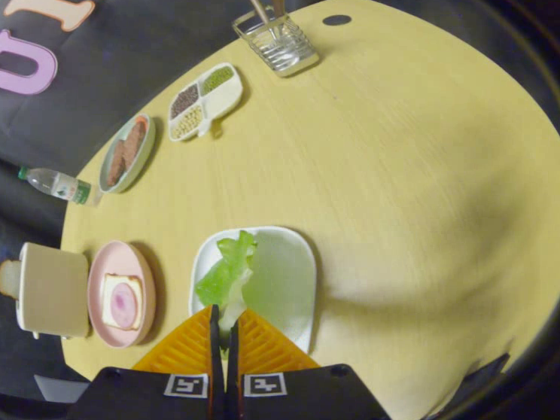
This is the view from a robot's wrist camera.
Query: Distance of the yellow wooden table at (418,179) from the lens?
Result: 208 millimeters.
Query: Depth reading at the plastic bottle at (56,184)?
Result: 391 millimeters.
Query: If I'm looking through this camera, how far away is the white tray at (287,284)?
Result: 220 millimeters.
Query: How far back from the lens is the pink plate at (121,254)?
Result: 346 millimeters.
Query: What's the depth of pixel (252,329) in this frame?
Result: 113 millimeters.
